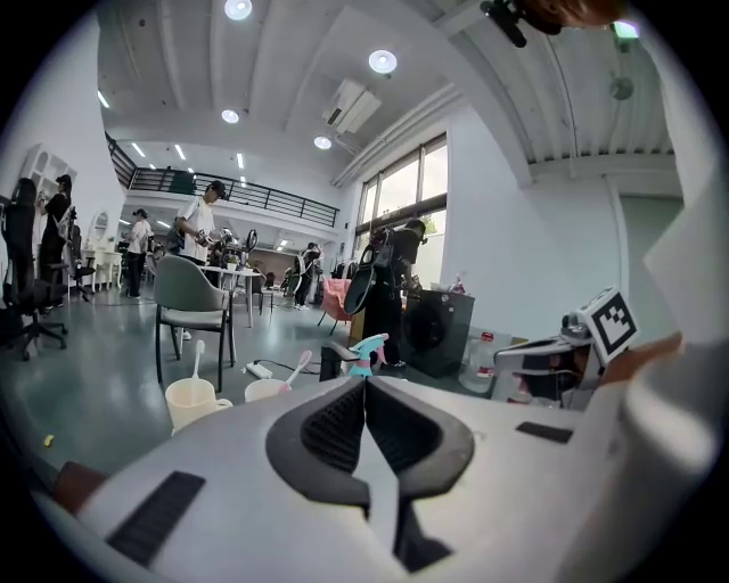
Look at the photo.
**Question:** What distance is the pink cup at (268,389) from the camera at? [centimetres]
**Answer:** Approximately 26.3 cm.

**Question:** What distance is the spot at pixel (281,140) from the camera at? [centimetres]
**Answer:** Approximately 451.4 cm.

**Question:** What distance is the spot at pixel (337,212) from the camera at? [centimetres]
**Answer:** Approximately 626.9 cm.

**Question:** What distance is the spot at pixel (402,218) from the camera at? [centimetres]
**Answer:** Approximately 377.4 cm.

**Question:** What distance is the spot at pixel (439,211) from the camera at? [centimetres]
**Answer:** Approximately 303.3 cm.

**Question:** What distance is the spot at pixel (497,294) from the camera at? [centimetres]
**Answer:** Approximately 183.6 cm.

